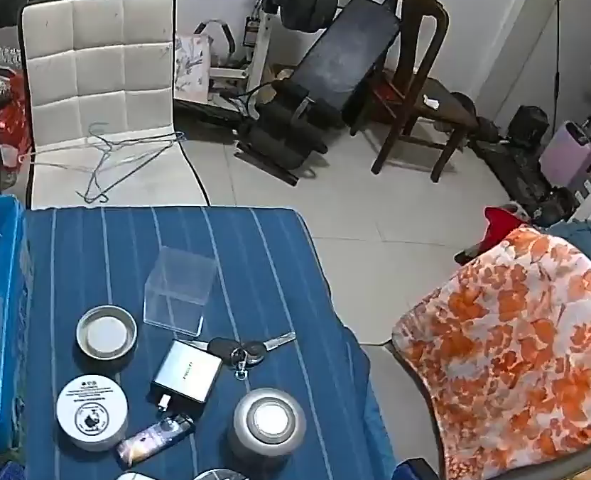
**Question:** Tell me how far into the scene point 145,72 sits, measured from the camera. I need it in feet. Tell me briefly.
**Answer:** Point 145,72 sits about 3.6ft away.

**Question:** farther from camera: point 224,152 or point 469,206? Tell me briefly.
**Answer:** Point 469,206 is the more distant one.

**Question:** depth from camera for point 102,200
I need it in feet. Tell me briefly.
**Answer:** About 3.2ft.

